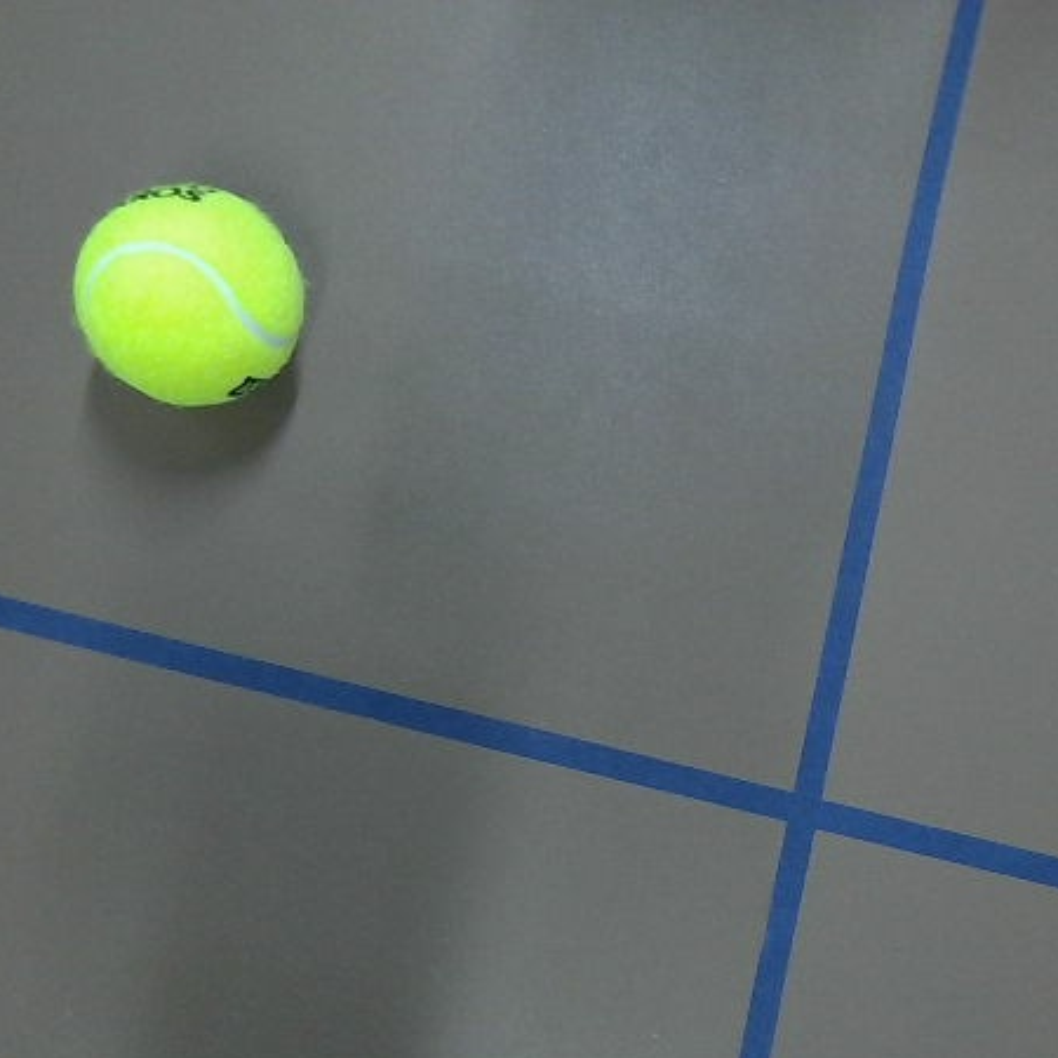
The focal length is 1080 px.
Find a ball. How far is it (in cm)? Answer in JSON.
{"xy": [186, 271], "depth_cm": 31.4}
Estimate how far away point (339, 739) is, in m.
0.359
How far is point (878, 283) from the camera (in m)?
0.399
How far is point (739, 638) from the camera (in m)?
0.375
